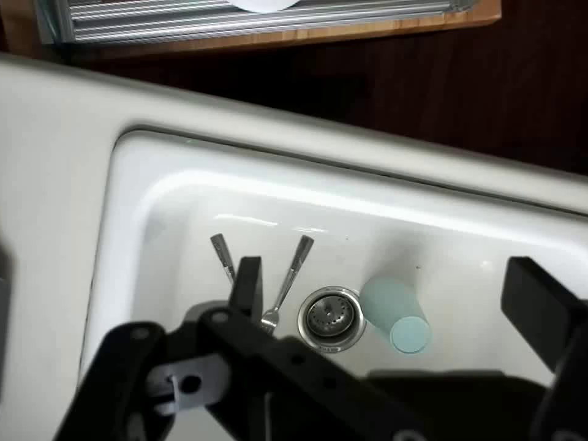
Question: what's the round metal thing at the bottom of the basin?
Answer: it's the sink drain.

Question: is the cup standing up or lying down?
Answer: it's lying on its side.

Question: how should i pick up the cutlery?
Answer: by the handles

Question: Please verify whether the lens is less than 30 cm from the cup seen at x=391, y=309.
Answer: No.

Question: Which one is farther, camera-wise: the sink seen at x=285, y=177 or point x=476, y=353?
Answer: Point x=476, y=353.

